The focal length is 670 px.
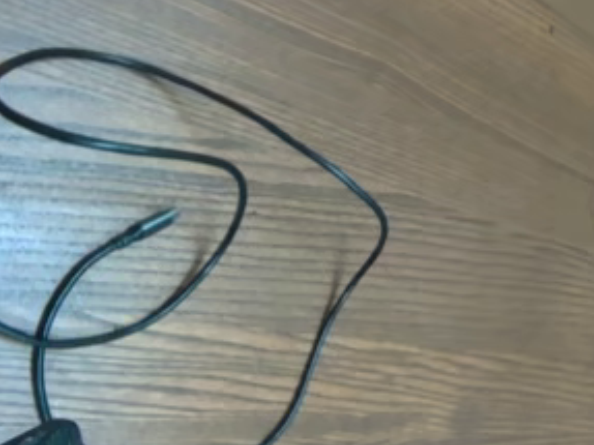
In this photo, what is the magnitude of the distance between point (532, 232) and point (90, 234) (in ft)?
1.37

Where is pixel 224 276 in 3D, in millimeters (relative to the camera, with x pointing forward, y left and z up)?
(443, 44, -34)

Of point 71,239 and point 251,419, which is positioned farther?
point 251,419

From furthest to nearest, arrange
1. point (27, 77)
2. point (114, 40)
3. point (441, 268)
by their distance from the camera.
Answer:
point (441, 268)
point (114, 40)
point (27, 77)

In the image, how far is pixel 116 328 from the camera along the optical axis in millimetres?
402

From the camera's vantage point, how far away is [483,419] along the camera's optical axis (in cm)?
57.0

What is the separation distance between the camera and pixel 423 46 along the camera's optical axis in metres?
0.57

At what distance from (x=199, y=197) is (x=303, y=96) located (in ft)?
0.37

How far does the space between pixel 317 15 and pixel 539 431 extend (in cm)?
42.8

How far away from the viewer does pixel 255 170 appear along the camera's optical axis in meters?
0.46

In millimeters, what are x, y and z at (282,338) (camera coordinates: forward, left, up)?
(462, 8, -78)

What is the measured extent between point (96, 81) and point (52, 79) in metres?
0.02

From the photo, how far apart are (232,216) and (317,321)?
9.7 centimetres

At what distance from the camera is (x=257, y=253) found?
0.46 meters

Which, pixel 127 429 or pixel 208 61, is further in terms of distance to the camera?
pixel 208 61

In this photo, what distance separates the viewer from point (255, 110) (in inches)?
18.47

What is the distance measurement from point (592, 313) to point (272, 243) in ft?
1.36

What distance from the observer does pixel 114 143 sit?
16.17 inches

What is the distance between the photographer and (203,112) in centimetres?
44.6

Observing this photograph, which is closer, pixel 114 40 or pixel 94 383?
pixel 94 383

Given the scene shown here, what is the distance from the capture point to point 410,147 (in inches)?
21.74

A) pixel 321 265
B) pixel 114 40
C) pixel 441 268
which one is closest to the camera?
pixel 114 40

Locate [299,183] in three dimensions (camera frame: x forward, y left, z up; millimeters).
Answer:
(483, -3, 28)
